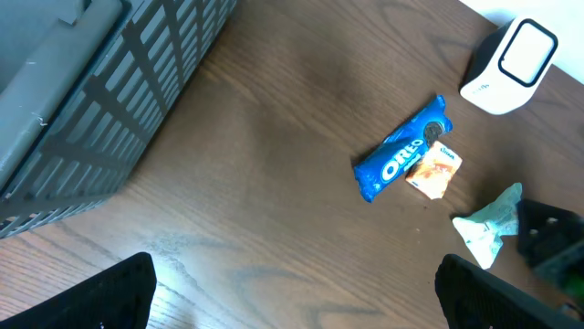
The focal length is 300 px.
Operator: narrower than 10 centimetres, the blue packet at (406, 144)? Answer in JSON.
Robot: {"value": true}
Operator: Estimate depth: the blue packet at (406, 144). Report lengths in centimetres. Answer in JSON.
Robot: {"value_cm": 41.4}
